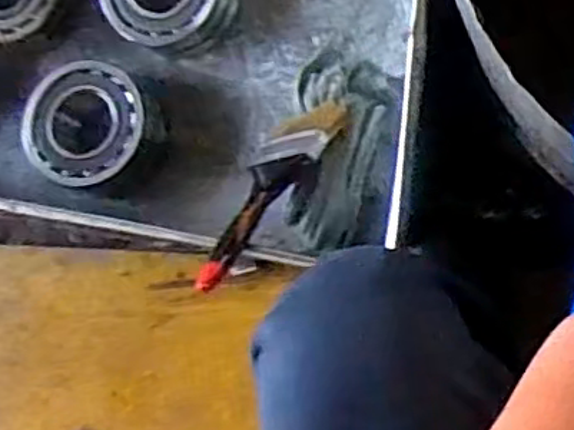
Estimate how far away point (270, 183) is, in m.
0.638
